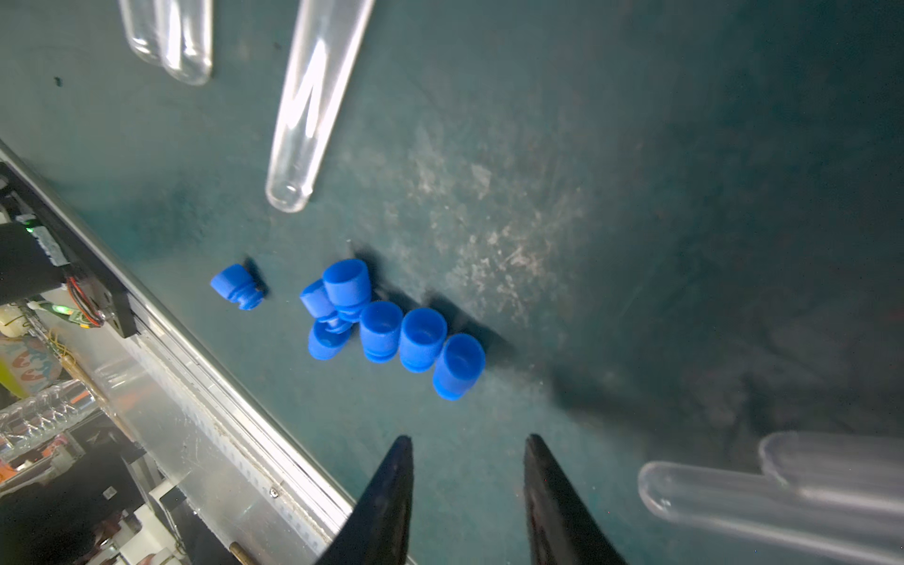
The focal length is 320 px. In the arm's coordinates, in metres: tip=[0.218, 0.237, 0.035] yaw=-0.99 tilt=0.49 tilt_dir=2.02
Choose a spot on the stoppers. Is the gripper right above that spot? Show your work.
Stoppers: pixel (381, 332)
Where the gripper would land: (498, 395)
Offset right in the image: about -0.039 m
Offset up in the image: about 0.022 m
Image right, in the arm's axes = (cos(yaw), sin(yaw)) = (cos(-0.99), sin(-0.99)) = (0.549, -0.836)
Image up, in the arm's axes = (-sin(yaw), cos(yaw)) = (0.836, 0.549)
Move = offset right * image right + offset up * image up = -0.039 * (0.549, -0.836) + 0.022 * (0.836, 0.549) = (-0.003, 0.045) m
Goal = tip + move = (0.218, 0.237) + (-0.003, 0.045) = (0.215, 0.282) m
Distance to move = sqrt((-0.003)^2 + 0.045^2) = 0.045 m
Lined up (within 0.02 m)? 0.045 >= 0.02, so no
